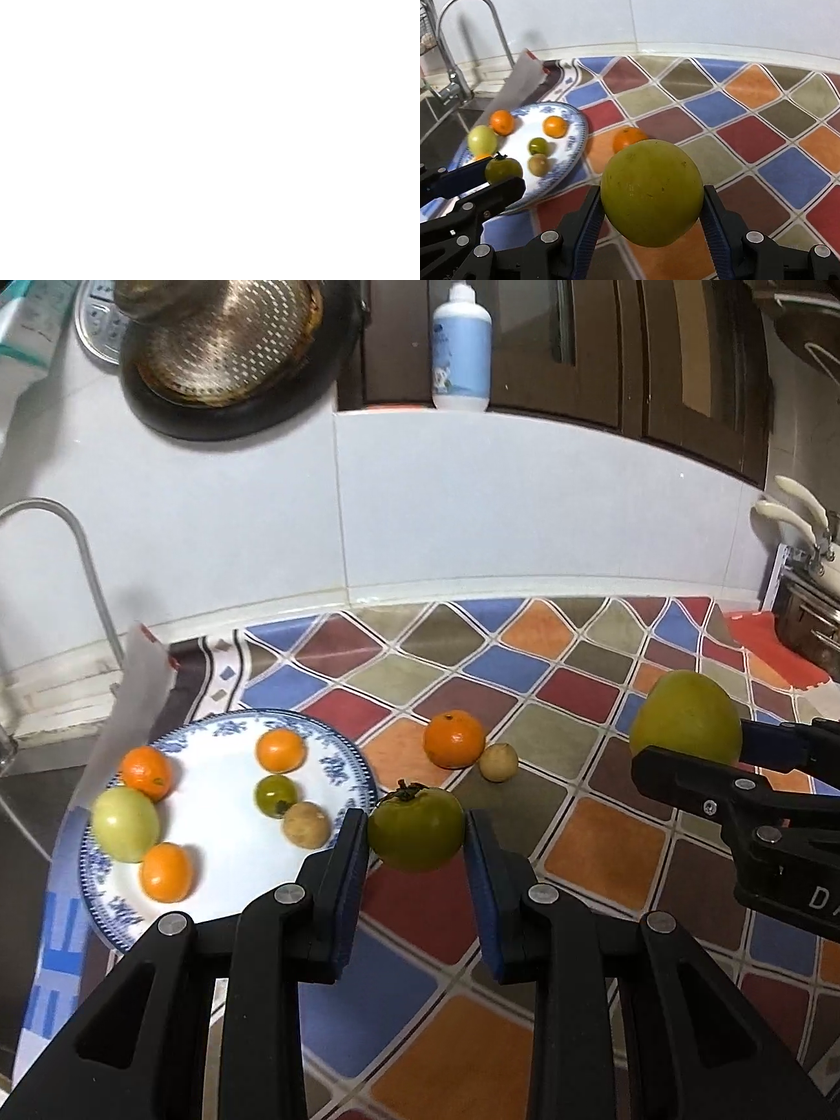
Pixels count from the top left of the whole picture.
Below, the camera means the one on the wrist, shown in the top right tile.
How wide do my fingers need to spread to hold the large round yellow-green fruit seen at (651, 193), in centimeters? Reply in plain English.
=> The span of the large round yellow-green fruit seen at (651, 193) from edge to edge is 4.8cm.
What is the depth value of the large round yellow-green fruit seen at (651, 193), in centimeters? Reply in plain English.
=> The distance from the camera to the large round yellow-green fruit seen at (651, 193) is 9.5cm.
